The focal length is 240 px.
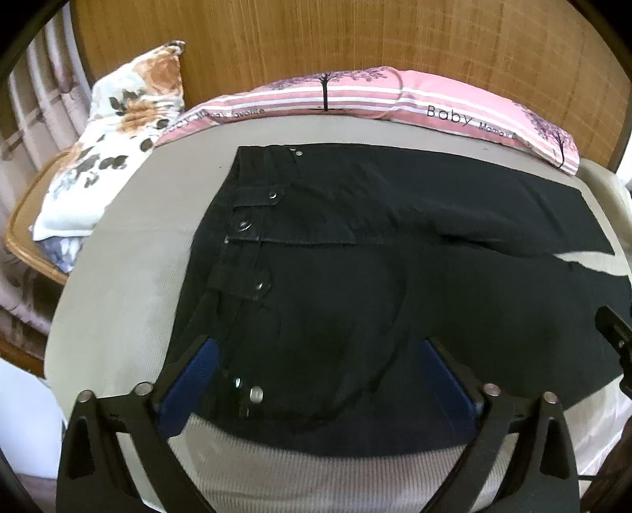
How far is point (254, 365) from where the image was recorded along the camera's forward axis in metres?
0.177

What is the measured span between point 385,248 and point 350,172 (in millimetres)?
124

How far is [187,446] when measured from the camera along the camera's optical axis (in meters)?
0.142

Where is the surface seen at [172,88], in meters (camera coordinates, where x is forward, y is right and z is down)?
(0.447, -0.404, -0.498)

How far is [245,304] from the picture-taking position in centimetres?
20.4

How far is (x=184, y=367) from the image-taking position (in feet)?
0.258

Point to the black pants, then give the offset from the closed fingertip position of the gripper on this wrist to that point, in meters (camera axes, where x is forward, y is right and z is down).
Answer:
(356, 245), offset (0.104, 0.038, -0.056)

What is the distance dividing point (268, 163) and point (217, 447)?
1.074 ft

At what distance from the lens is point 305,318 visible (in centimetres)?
19.8

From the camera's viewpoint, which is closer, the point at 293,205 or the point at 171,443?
the point at 171,443

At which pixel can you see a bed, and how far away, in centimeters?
[130, 253], 26.6 centimeters

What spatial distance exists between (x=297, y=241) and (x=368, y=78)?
367 mm

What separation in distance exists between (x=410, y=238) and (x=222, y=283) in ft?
0.620

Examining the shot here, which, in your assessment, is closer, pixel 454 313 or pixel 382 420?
pixel 382 420

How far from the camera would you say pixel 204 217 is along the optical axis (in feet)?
0.868

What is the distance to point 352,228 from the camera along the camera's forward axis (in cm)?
24.0

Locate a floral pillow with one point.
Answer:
(115, 138)

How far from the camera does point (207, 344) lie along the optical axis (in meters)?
0.097

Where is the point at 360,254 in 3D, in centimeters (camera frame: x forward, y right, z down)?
(23.0, 4.1, -1.2)

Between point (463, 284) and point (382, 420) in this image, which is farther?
point (463, 284)
